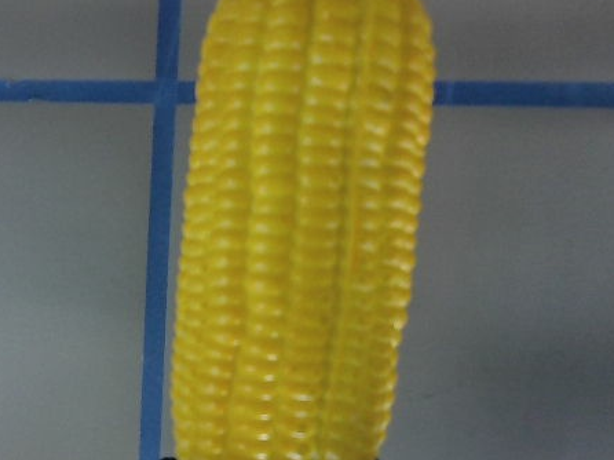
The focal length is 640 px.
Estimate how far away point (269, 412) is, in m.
0.132
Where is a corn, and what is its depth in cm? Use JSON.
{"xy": [314, 86], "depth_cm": 12.8}
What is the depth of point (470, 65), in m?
0.245
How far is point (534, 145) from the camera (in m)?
0.243
